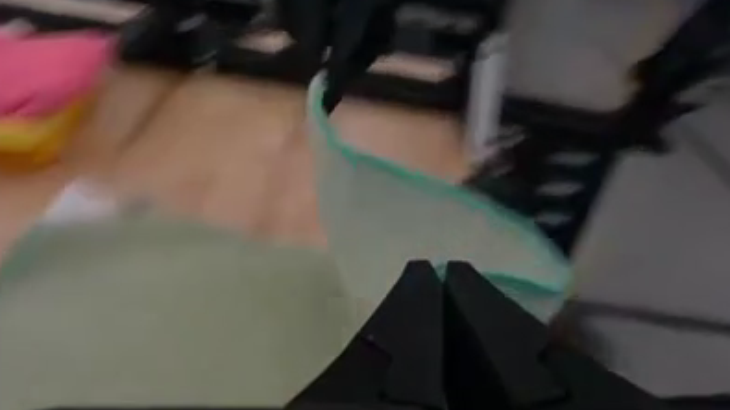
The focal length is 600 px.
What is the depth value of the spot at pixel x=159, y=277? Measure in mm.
445 mm.
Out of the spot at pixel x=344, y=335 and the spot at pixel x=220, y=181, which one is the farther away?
The spot at pixel x=220, y=181.
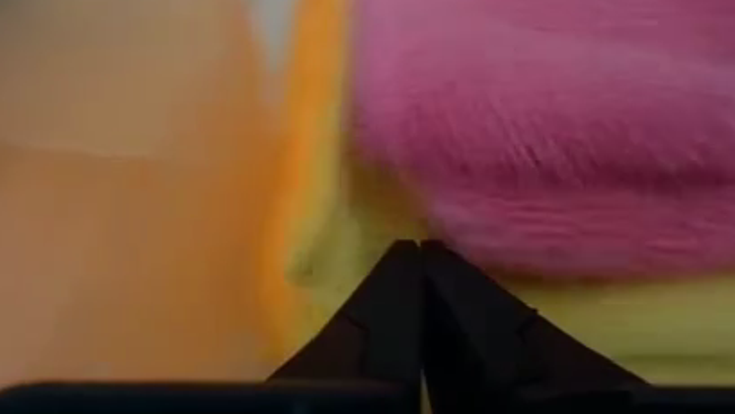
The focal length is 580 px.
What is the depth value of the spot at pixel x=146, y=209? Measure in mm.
185 mm.
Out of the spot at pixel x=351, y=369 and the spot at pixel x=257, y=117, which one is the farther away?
The spot at pixel x=257, y=117.
